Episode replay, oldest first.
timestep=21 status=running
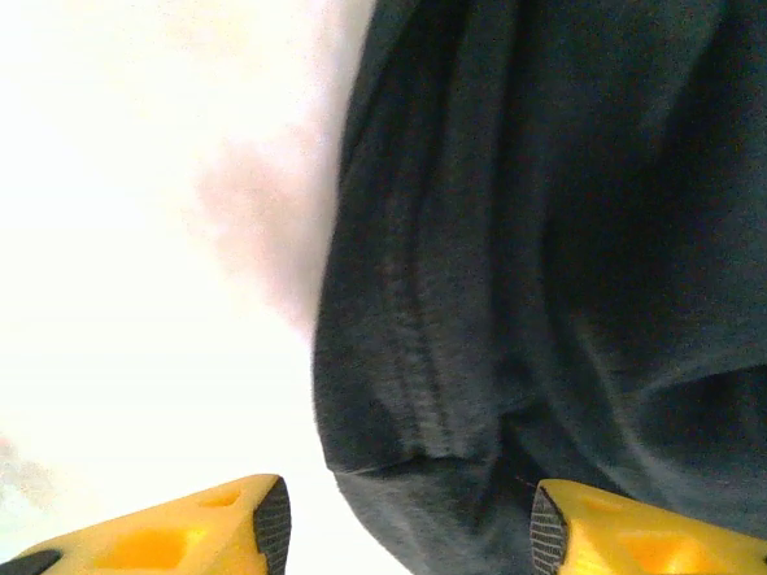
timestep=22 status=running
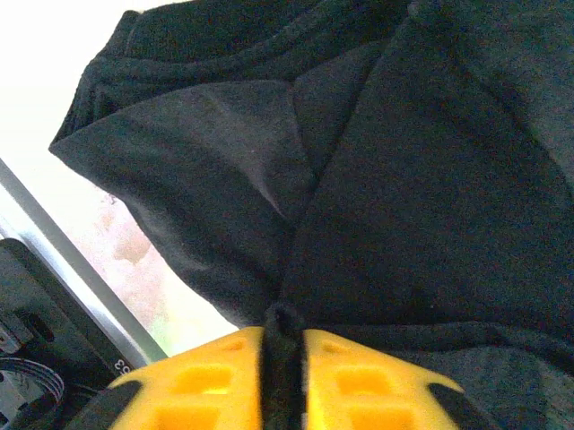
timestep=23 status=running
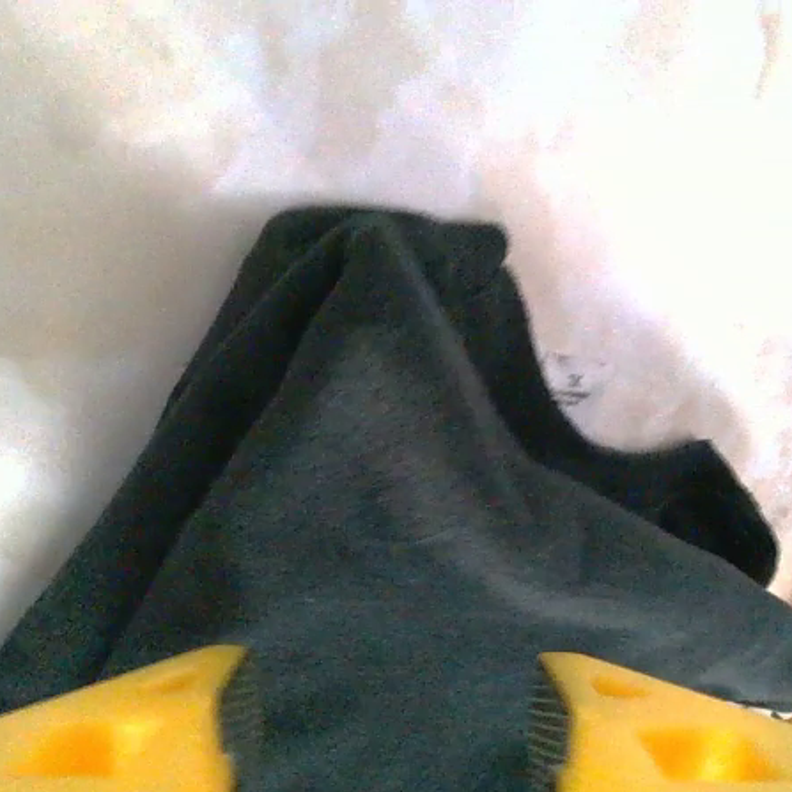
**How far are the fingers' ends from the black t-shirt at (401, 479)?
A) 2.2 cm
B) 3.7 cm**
B

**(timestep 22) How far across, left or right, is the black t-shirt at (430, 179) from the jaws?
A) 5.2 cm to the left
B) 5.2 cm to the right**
B

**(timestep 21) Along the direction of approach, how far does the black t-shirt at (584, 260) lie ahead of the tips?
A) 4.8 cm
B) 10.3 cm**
A

